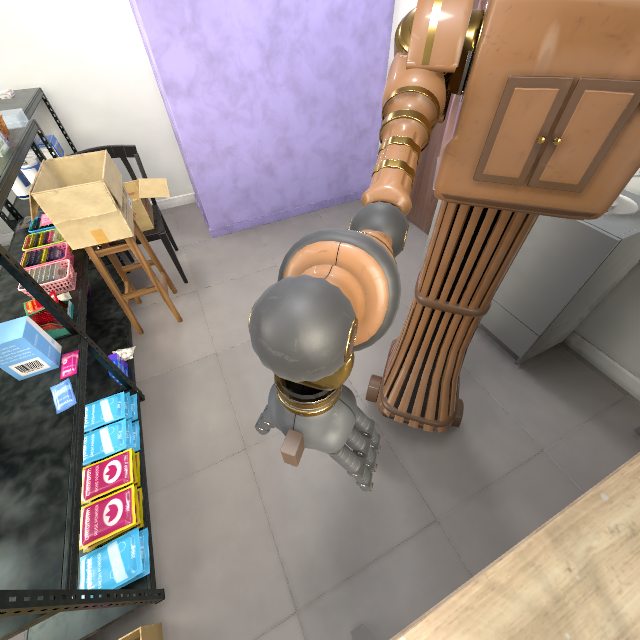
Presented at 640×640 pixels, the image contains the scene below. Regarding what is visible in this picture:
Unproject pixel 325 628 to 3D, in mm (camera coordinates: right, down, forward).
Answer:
(19, 1084, 1061)

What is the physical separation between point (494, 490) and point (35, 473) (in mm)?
1700

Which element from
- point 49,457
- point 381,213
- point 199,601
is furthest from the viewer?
point 199,601

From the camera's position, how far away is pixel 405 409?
1.291 m

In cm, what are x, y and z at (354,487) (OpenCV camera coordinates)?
(15.5, 75.1, 135.3)

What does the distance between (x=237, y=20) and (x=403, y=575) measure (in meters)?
3.007

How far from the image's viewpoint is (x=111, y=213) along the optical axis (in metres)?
1.410

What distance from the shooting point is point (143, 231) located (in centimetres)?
198.2

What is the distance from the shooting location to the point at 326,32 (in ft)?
6.822

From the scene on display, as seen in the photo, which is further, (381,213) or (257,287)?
(257,287)

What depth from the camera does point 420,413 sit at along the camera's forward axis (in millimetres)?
1276

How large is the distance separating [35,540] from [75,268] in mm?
1244

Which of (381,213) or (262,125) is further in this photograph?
(262,125)

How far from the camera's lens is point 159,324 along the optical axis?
2.032 metres

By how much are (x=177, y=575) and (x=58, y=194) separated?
1.620 m

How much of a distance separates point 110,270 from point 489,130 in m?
2.555

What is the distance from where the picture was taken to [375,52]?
229.3 cm

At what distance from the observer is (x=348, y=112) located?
2.503 metres

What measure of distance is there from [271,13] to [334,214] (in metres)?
1.444

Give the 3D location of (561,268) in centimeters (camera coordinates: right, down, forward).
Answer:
(106.5, -22.7, 133.1)

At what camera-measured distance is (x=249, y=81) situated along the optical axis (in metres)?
2.075

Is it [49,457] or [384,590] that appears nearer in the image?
[49,457]

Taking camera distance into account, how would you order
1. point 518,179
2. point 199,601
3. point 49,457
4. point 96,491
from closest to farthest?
point 518,179 → point 49,457 → point 199,601 → point 96,491
